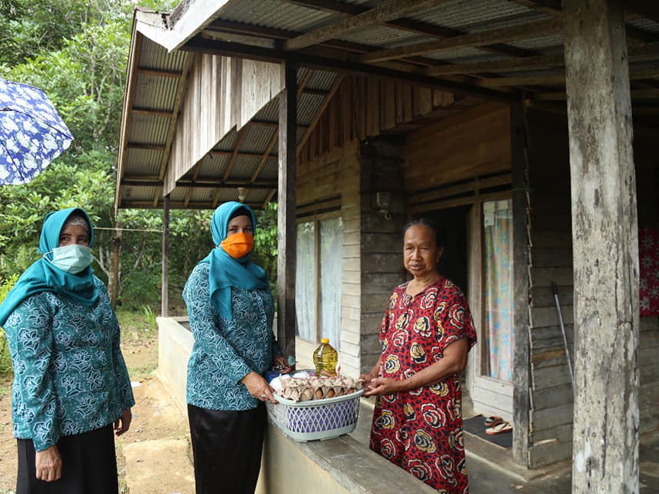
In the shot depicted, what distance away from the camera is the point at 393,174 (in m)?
5.64

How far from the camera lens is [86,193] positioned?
10.7 metres

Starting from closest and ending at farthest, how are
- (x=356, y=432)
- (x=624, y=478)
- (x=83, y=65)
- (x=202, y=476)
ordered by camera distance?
(x=624, y=478), (x=202, y=476), (x=356, y=432), (x=83, y=65)

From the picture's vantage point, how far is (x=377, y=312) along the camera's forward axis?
554 cm

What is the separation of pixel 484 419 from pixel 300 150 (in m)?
4.29

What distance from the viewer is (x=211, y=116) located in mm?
4521

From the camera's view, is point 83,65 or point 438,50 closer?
point 438,50

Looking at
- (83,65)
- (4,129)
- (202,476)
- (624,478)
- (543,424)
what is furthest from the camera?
(83,65)

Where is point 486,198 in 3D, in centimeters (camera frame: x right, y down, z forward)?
(150, -46, 468)

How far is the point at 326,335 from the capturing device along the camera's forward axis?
6.84m

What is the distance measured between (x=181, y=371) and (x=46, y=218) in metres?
4.05

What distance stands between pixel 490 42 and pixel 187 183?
18.8 ft

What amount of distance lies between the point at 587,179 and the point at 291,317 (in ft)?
6.66

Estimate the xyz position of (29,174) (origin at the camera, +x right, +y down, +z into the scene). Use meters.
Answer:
(-2.01, -0.49, 3.19)

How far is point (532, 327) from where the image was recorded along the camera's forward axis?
3915 millimetres

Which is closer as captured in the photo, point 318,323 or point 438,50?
point 438,50

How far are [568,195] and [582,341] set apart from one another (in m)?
2.96

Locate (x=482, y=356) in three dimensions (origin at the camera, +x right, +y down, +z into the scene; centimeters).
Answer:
(155, 112, 498)

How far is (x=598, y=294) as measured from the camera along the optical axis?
1.48 meters

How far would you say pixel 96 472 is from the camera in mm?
2354

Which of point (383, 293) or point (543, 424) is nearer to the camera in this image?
point (543, 424)

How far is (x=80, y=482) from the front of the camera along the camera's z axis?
7.44ft

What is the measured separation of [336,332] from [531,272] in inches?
122
